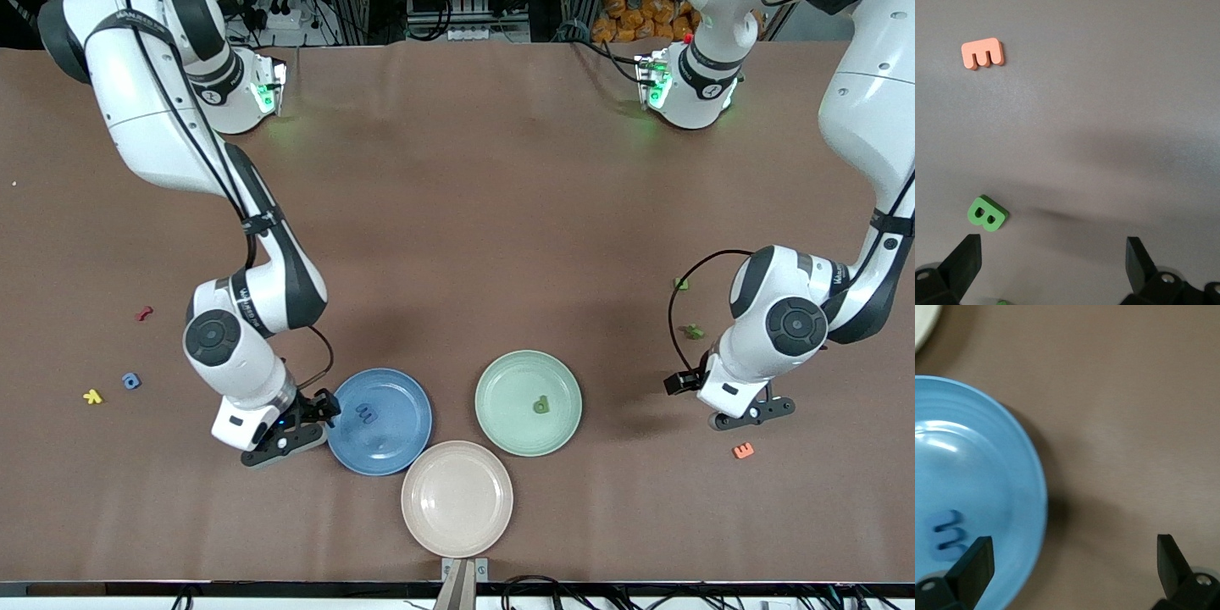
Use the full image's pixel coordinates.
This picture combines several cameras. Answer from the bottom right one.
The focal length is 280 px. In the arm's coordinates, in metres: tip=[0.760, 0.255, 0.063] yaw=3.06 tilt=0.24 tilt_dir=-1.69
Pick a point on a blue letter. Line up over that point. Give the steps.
Blue letter: pixel (946, 531)
Spot straight below the gripper: (1079, 521)
Gap right in the picture ≈ -0.102 m
Gap up in the picture ≈ -0.004 m
Picture right, in the arm's axes = (cos(yaw), sin(yaw)) = (cos(3.06), sin(3.06)) = (-0.997, 0.082)
Picture up, in the arm's axes = (-sin(yaw), cos(yaw)) = (-0.082, -0.997)
Move = gap right × picture right + gap up × picture up = -0.102 × (-0.997, 0.082) + (-0.004) × (-0.082, -0.997) = (0.102, -0.004) m
Target = tip + move = (0.760, 0.255) + (0.102, -0.004) = (0.862, 0.251) m
Length of the move = √(0.102² + (-0.004)²) = 0.102 m
Lined up to begin with (within 0.02 m)? 0.102 ≥ 0.02, so no
